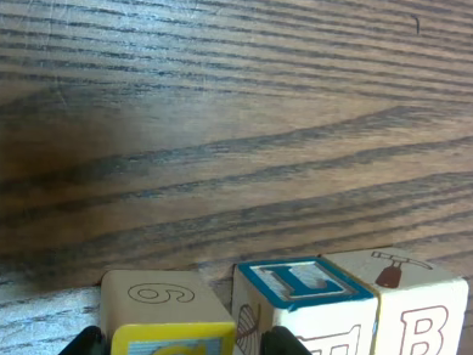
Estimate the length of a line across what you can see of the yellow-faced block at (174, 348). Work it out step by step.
True size ≈ 2.8 cm
Edge pixels: (112, 348), (231, 348)
Size in the image = 231 − 112 = 119 px
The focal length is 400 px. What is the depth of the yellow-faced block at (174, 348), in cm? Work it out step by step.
Distance = focal length × true size ÷ size in the image = 400 × 2.8 ÷ 119 = 9.4 cm
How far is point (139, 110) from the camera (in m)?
0.105
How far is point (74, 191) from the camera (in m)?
0.106
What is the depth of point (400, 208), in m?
0.135
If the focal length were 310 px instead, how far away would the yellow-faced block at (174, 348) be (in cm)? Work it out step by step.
Distance = focal length × true size ÷ size in the image = 310 × 2.8 ÷ 119 = 7.3 cm
